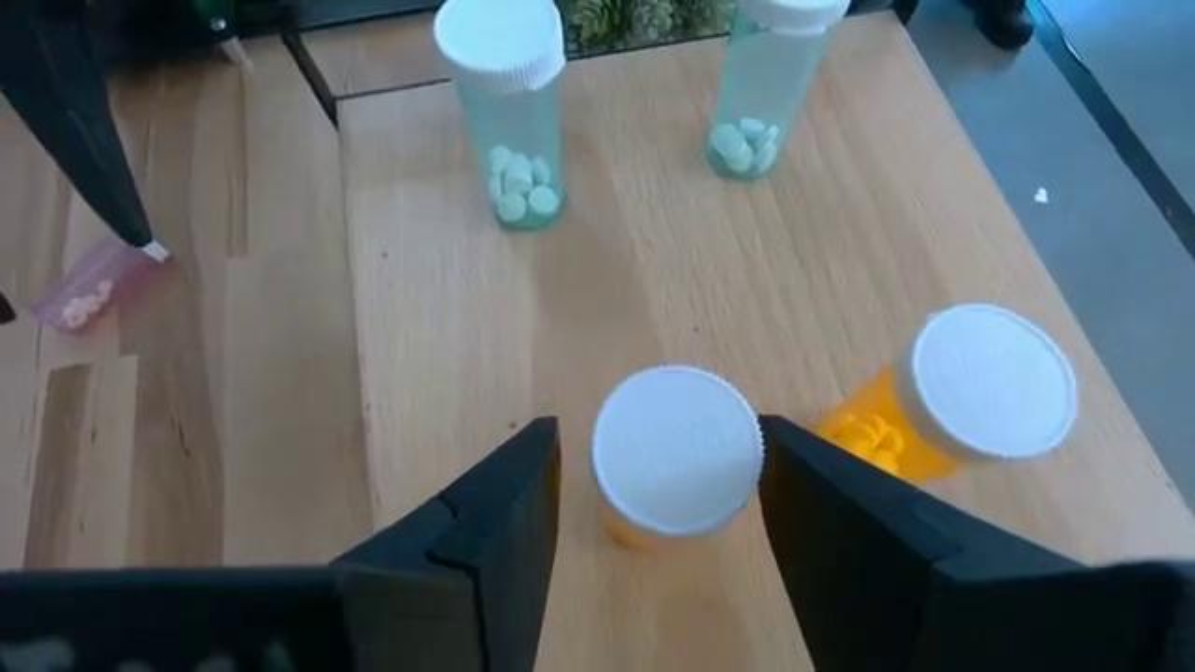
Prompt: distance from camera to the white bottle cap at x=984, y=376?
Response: 0.096 meters.

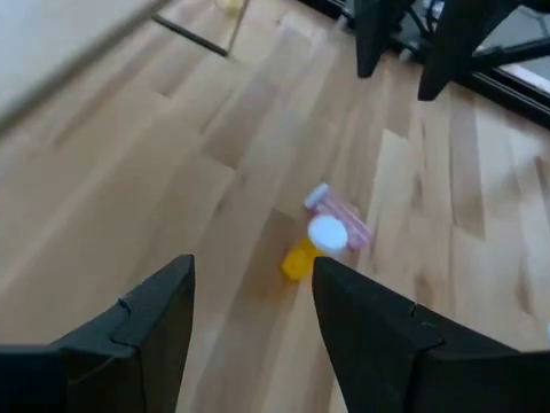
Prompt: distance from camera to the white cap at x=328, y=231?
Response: 0.252 meters.

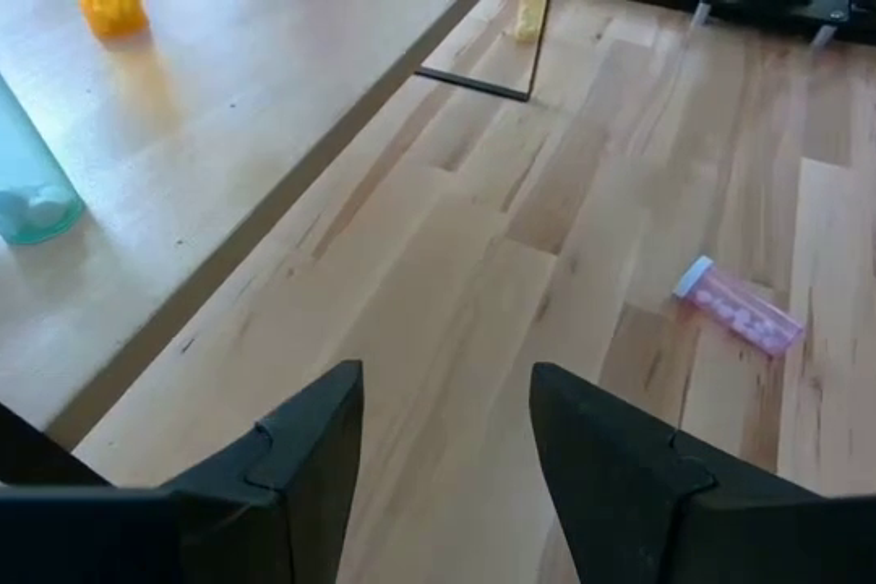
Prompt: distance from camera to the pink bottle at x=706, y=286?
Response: 0.294 meters.

